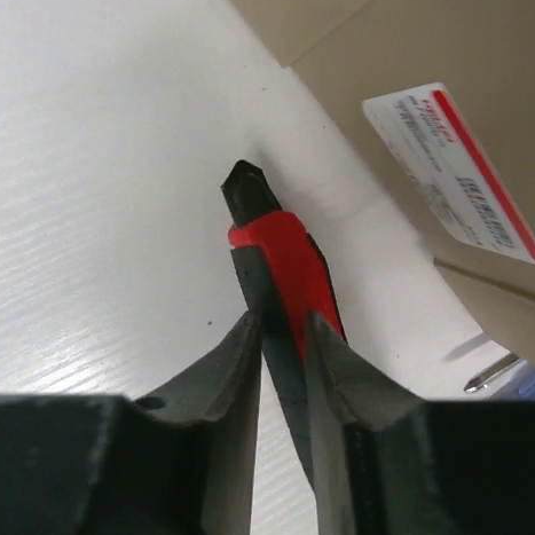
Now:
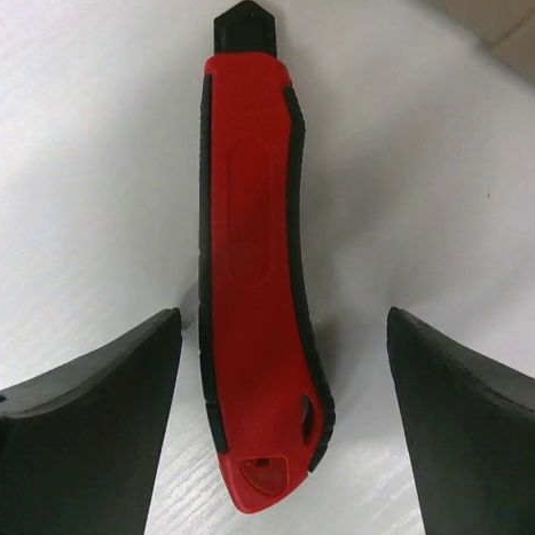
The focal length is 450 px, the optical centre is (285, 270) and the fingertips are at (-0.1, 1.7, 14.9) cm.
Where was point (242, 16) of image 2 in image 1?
[245, 177]
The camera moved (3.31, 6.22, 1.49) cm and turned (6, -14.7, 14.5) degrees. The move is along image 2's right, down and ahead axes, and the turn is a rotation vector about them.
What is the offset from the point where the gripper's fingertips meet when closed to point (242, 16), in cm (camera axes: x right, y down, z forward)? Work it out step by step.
Match in image 1: (245, 177)
Lens distortion: small
With the camera's turn undone = (245, 177) rotated by (-6, 14.7, -14.5) degrees = (344, 223)
Parallax in y = 223 − 16 = 207 px
Pixels from centre = 223 − 270 = -47 px
Depth = (focal length × move down − pixels from centre × move ahead) / parallax = (450 × 6.22 − (-47) × 1.49) / 207 = (2799 − (-70.03)) / 207 = 2869.03 / 207 = 13.9 cm
Right of the camera = (x − centre x) × depth / focal length = (242 − 285) × 13.9 / 450 = -1.3 cm
Down from the camera = (y − centre y) × depth / focal length = (16 − 270) × 13.9 / 450 = -7.8 cm
Offset = (right, down, depth) − fingertips = (-1.3, -7.8, 13.9) − (-0.1, 1.7, 14.9) = (-1.2, -9.5, -1.0) cm
Would the fingertips close on that exact spot? no
